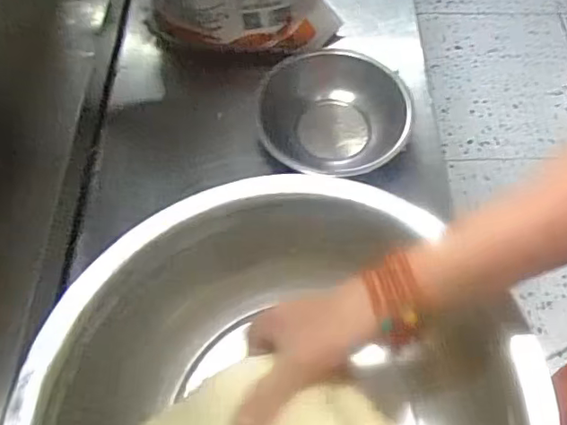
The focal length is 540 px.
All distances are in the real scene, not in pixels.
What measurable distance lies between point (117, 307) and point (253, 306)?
131 millimetres

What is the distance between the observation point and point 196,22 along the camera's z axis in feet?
2.139

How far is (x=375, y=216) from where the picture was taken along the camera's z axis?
50.7 cm

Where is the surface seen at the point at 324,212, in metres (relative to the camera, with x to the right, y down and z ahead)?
(0.039, -0.001, 0.508)

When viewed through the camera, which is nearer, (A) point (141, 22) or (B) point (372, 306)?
(B) point (372, 306)

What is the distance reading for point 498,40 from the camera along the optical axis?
174.0cm

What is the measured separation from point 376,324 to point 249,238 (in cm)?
21.4

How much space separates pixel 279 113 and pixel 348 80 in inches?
4.00

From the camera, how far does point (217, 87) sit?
0.708 metres

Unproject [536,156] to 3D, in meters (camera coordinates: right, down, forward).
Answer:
(0.749, -0.165, 1.509)

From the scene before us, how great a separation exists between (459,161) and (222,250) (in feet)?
3.749

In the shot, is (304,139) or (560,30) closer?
(304,139)

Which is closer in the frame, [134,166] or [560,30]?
[134,166]

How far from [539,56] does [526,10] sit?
0.216 meters

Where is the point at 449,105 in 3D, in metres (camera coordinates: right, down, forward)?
(0.515, -0.332, 1.600)

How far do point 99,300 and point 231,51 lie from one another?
0.359 metres

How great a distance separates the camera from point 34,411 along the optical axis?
0.441 meters

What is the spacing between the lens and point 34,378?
1.489 feet

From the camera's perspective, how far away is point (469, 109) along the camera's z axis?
5.233 ft

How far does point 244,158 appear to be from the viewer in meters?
0.663

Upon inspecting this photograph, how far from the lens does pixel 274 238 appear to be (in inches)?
20.53

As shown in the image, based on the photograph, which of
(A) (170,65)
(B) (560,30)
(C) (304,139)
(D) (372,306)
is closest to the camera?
(D) (372,306)

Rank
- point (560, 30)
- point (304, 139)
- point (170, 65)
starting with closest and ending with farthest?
point (304, 139) < point (170, 65) < point (560, 30)
